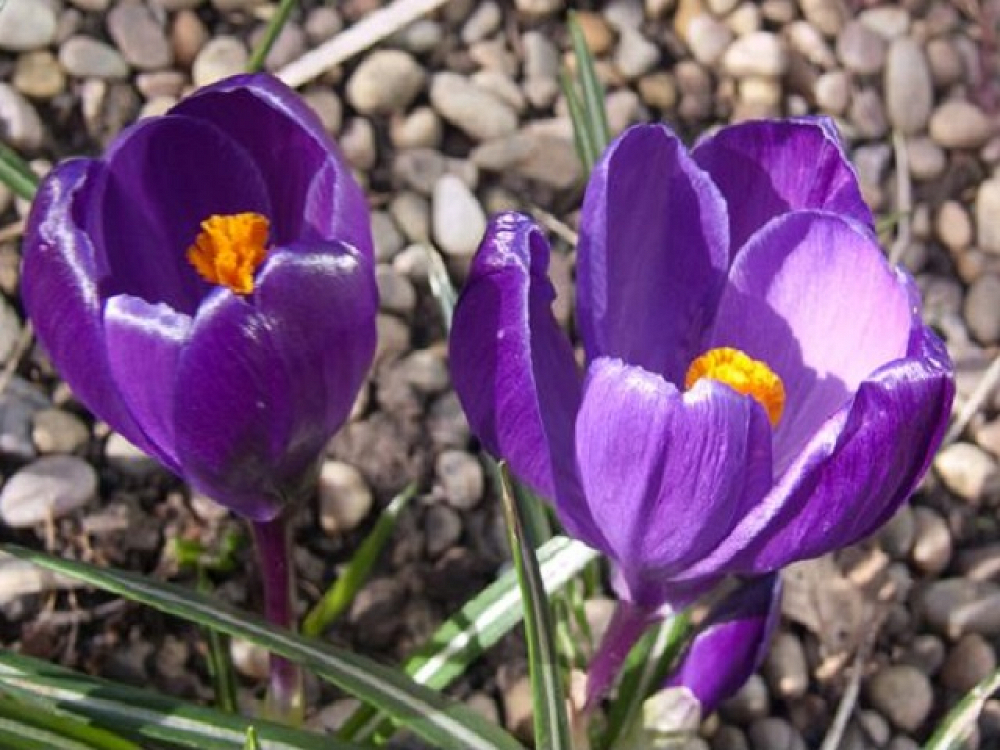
(1) Which is more close to camera, the purple petal near (519, 366) or the green leaf near (478, 628)?
Solution: purple petal
(2) Does the flower center near (741, 378) sit beyond the 30 in mark from the camera? Return a boolean.
Solution: false
(3) How much distance separates the camera from the purple crocus flower near (707, 360) in inches? Just the number.
Solution: 11.5
(4) how far is the purple crocus flower near (707, 360) from the flower center near (741, 378) in real life
I need it in inches. Just the number.
Solution: 0.2
